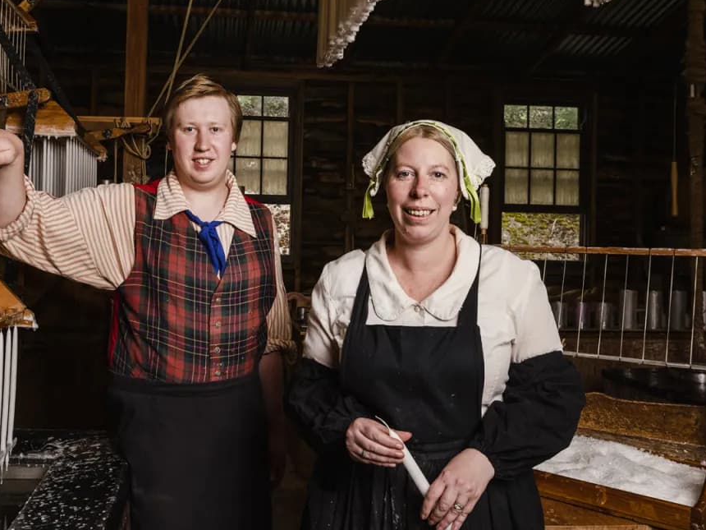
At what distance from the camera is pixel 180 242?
7.32ft

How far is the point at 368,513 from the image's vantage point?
198 centimetres

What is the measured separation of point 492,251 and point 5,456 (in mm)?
1376

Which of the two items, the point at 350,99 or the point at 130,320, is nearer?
the point at 130,320

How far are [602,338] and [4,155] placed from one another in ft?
19.8

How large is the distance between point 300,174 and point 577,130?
3942 mm

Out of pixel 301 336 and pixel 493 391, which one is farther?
pixel 301 336

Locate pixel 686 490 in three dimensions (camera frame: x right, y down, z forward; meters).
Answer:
(1.09, 0.74, 2.66)

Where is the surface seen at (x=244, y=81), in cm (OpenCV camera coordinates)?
(-144, -241, 984)

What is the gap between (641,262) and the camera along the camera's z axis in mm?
10475

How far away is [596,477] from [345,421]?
1194 mm

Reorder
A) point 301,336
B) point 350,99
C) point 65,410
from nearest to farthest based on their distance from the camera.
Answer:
point 301,336, point 65,410, point 350,99

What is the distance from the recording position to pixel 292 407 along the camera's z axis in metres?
2.06

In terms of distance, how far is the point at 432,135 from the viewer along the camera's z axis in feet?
6.56

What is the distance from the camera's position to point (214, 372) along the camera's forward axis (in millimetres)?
2243

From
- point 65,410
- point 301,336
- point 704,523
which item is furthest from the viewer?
point 65,410

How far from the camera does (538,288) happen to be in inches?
83.3

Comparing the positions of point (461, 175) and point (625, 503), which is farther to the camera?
point (625, 503)

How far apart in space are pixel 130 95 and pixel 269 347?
8.60 feet

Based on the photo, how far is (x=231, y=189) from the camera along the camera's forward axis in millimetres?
2404

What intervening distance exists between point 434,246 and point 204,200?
73cm

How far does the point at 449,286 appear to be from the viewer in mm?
2004

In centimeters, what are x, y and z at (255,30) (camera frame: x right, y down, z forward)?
(-119, -286, 913)
